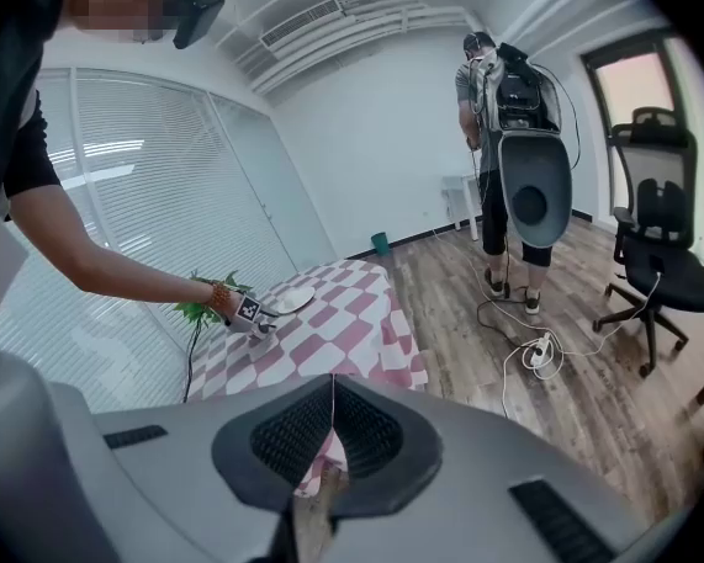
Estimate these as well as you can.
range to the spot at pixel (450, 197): 217.2 centimeters
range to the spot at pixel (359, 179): 220.9 centimeters
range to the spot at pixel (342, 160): 210.7 centimeters
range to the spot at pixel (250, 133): 136.5 centimeters
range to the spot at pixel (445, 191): 221.7 centimeters
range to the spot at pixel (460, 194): 211.8 centimeters
